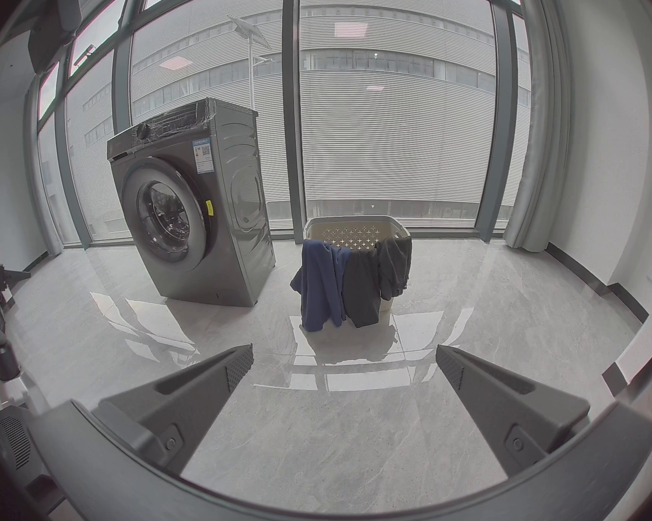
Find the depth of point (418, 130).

43.2 in, roughly.

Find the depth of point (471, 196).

51.6 in, roughly.

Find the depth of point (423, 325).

29.6 in, roughly.

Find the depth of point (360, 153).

47.8 in, roughly.

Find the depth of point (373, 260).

25.4 in, roughly.

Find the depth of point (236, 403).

20.7 in, roughly.

